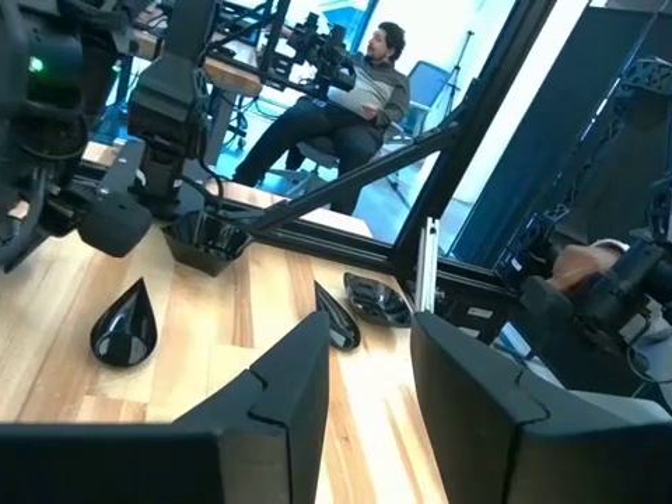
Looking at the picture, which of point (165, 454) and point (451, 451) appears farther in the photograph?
point (451, 451)

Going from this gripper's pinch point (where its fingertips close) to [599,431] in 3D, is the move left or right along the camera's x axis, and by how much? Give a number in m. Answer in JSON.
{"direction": "right", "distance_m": 0.017}

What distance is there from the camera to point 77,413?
1.012 ft

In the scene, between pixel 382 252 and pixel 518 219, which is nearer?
pixel 382 252

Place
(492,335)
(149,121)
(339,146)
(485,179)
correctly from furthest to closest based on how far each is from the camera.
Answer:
(485,179) > (339,146) > (492,335) > (149,121)

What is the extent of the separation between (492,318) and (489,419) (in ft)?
2.459

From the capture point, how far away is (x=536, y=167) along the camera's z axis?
2.771 m

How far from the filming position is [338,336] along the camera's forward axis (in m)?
0.490

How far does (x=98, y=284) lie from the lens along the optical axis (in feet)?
1.403

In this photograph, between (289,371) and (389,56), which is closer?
(289,371)

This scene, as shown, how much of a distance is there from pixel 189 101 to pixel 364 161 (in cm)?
218.5

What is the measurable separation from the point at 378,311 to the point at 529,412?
19.47 inches

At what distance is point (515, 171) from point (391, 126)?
857mm

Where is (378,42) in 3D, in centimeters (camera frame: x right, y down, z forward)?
(27.8, -136.9, 297.1)

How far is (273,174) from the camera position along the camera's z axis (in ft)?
10.062

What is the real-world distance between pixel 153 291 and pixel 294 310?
15.4 cm

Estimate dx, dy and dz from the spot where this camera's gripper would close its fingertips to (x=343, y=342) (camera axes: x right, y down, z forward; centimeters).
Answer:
(-0.1, 7.7, 38.0)

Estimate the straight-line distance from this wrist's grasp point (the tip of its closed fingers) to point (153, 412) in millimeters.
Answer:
284

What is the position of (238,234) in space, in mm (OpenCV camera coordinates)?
(-118, -21, 548)

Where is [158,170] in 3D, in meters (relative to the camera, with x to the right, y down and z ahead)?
(-0.216, -0.100, 0.551)

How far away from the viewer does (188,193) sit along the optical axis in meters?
0.599

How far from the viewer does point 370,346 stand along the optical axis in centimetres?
51.4

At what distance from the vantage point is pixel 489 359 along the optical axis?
79 mm

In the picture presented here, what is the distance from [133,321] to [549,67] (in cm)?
318.3

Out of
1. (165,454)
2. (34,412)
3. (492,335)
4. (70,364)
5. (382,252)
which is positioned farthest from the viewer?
(492,335)

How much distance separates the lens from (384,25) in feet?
9.583

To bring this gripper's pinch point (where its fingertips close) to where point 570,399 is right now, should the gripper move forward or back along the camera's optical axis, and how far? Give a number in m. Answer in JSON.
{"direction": "back", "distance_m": 0.044}
